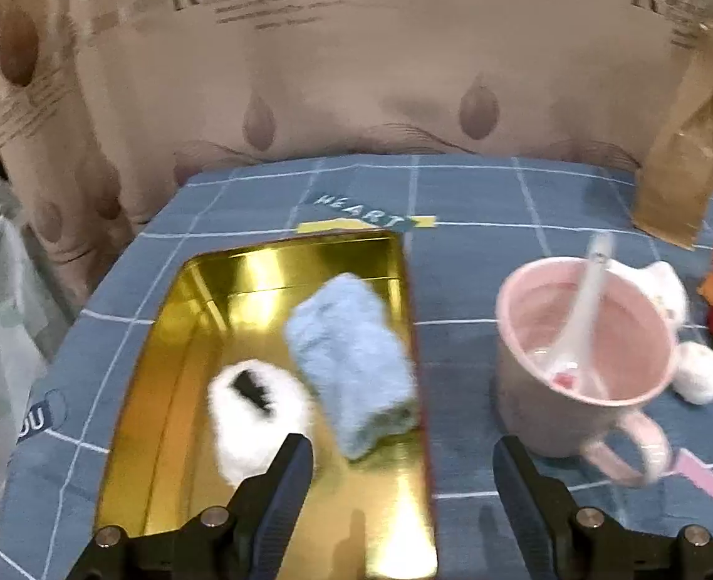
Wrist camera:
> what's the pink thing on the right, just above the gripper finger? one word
Mug
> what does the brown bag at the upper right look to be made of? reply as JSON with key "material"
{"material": "paper"}
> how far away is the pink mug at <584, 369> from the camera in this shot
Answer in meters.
0.192 m or so.
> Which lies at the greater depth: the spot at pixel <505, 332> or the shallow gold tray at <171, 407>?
The shallow gold tray at <171, 407>.
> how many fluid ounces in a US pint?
16 fluid ounces
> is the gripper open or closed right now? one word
Open
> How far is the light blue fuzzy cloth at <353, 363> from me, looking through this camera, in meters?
Around 0.203 m.
